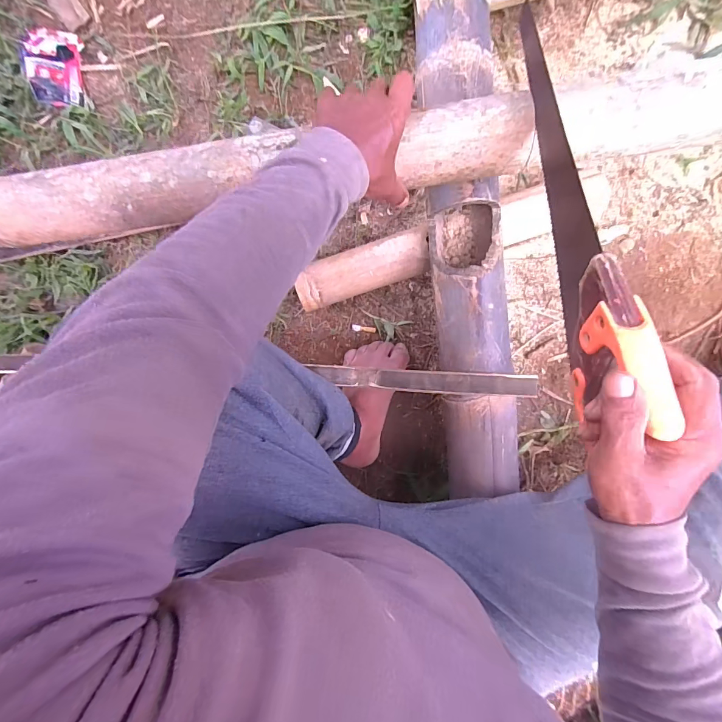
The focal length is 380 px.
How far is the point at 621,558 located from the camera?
0.907 feet

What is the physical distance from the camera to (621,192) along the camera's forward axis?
0.640 meters

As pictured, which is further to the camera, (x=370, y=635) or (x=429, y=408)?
(x=429, y=408)

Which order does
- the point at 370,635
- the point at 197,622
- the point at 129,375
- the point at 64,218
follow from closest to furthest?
the point at 197,622 < the point at 129,375 < the point at 370,635 < the point at 64,218

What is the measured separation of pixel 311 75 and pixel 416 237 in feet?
1.146

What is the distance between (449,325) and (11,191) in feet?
1.822

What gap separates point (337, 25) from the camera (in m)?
0.647

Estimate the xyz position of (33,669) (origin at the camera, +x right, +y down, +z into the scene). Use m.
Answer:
(-0.082, 0.078, 0.094)

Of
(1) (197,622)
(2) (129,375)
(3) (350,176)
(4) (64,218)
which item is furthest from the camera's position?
(4) (64,218)

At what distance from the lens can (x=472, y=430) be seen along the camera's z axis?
0.514 metres

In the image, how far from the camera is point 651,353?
0.879 feet

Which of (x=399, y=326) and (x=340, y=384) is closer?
(x=340, y=384)

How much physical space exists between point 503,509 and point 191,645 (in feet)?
1.308

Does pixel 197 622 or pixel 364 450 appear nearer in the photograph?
pixel 197 622

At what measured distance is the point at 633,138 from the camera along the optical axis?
41.7 centimetres

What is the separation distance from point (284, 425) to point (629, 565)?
0.295 metres

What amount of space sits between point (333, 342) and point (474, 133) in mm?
360

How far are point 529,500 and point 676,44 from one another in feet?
2.553

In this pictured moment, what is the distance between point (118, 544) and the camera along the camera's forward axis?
0.132 meters

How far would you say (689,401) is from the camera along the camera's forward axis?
0.258 meters

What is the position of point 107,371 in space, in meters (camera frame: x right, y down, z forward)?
(-0.112, 0.005, 0.168)

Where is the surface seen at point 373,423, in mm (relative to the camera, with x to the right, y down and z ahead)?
(18, 92, 564)

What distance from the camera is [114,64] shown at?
67.4 cm
